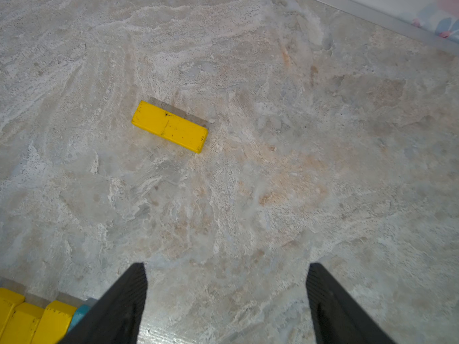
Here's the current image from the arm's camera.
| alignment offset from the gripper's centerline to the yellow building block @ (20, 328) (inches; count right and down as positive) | [-8.5, 6.7] |
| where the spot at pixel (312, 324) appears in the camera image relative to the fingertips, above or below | below |
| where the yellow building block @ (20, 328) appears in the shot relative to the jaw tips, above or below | below |
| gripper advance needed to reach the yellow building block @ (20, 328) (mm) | 64 |
